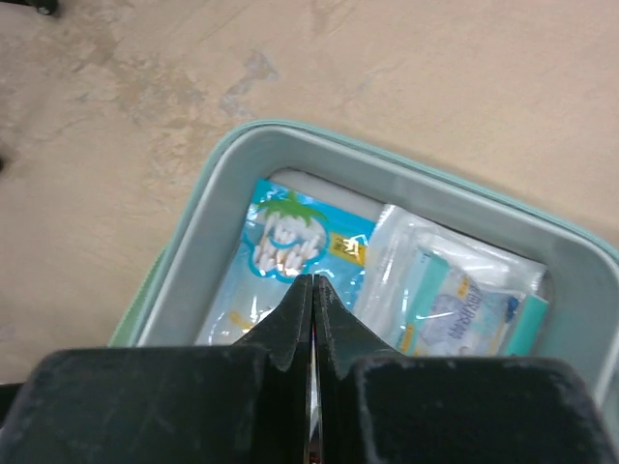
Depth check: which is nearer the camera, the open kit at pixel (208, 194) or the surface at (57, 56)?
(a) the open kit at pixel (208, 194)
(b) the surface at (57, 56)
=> a
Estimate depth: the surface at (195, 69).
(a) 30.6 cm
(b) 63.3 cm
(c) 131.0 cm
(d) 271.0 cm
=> a
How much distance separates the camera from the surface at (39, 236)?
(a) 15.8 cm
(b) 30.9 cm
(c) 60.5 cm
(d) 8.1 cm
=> b
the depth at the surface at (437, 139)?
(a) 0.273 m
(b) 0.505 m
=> a
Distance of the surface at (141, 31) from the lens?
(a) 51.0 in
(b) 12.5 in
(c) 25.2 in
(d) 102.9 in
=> b
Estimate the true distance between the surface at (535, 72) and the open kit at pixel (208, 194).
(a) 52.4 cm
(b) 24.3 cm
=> b
